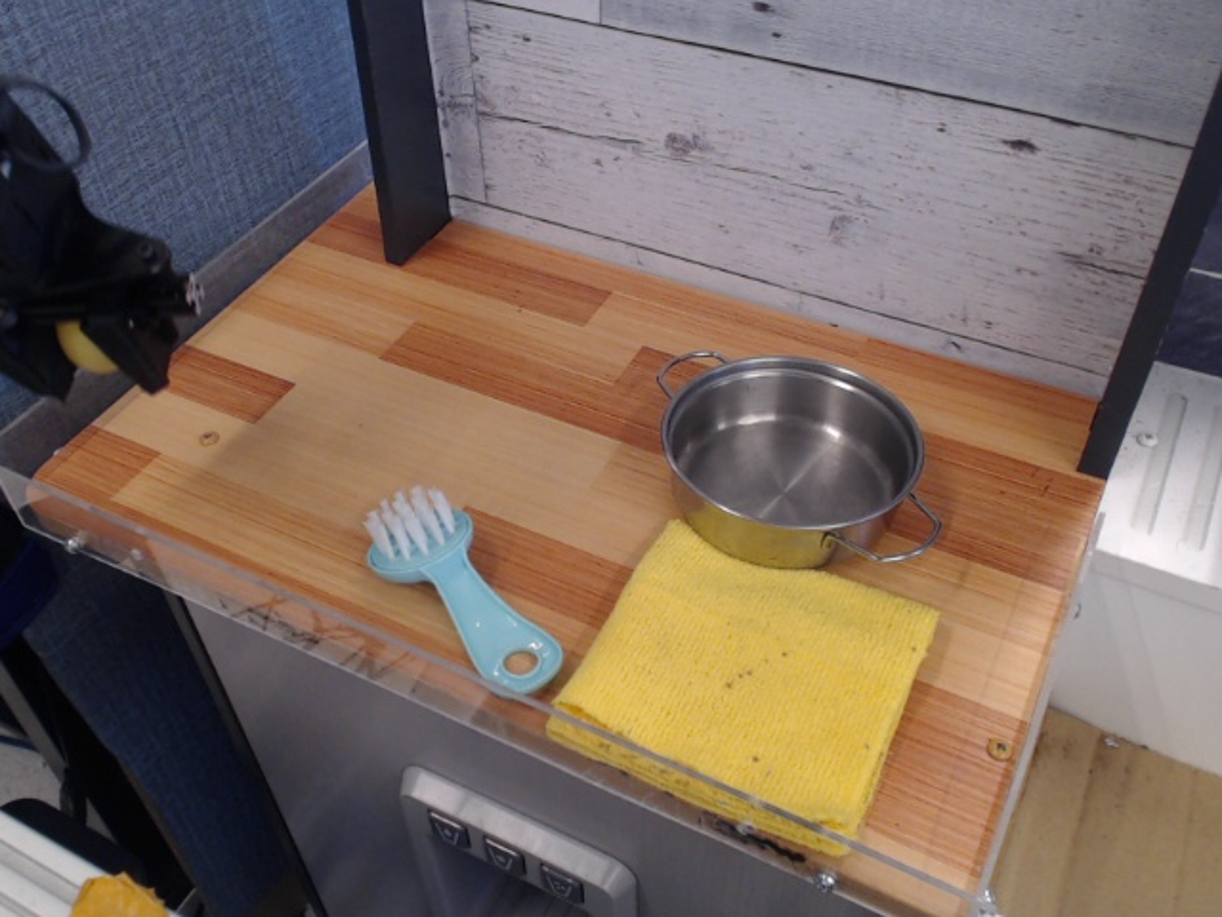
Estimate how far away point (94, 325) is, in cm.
37.1
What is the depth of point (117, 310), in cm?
37.0
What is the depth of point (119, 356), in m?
0.39
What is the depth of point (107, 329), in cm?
37.2
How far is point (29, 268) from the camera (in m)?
0.35
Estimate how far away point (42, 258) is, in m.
0.36
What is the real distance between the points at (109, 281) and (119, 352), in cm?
3.4
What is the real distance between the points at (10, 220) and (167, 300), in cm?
5.0
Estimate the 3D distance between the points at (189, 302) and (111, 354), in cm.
3.5
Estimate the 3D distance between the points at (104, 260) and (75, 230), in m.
0.02
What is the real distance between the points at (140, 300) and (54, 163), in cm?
4.9
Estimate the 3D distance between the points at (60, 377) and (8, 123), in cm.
10.5
